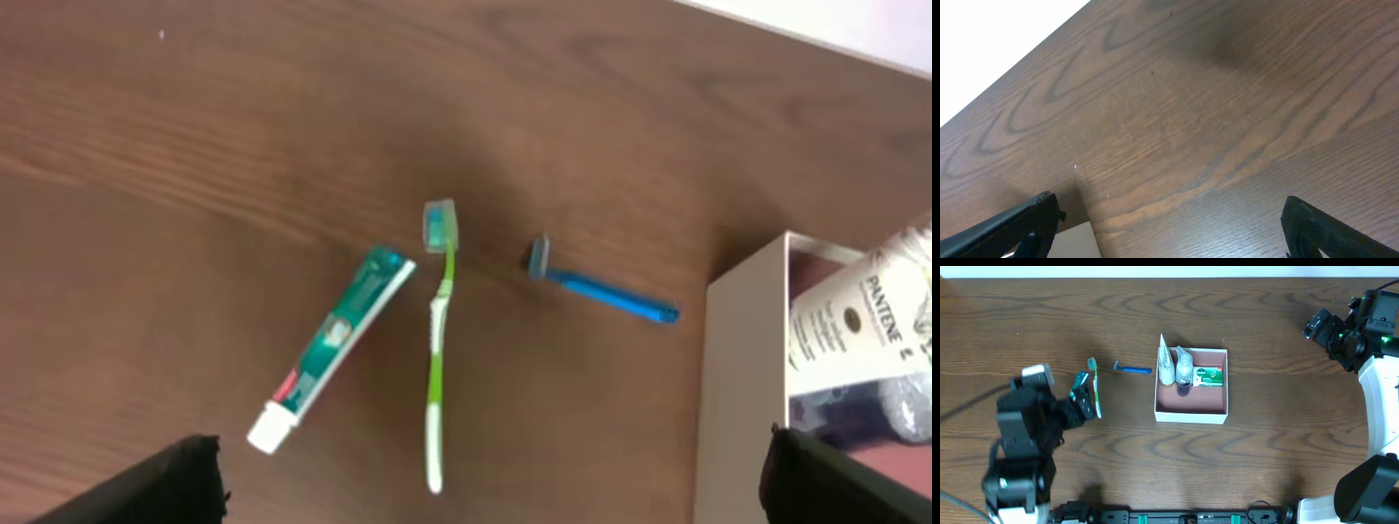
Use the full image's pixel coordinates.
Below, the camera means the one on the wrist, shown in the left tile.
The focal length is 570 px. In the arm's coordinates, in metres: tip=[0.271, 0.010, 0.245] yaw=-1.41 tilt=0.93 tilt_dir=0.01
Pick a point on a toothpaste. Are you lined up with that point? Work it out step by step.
Toothpaste: at (335, 349)
Spot straight below the gripper: (385, 516)
Gap right in the picture ≈ -0.038 m
Gap up in the picture ≈ 0.089 m
Picture right, in the arm's axes = (cos(yaw), sin(yaw)) = (cos(-1.41), sin(-1.41)) = (0.160, -0.987)
Picture up, in the arm's axes = (-sin(yaw), cos(yaw)) = (0.987, 0.160)
Move = gap right × picture right + gap up × picture up = -0.038 × (0.160, -0.987) + 0.089 × (0.987, 0.160) = (0.082, 0.052) m
New position = tip + move = (0.271, 0.010) + (0.082, 0.052) = (0.353, 0.062) m
Distance to move = √(0.082² + 0.052²) = 0.097 m
Lined up (within 0.02 m)? 0.097 ≥ 0.02, so no
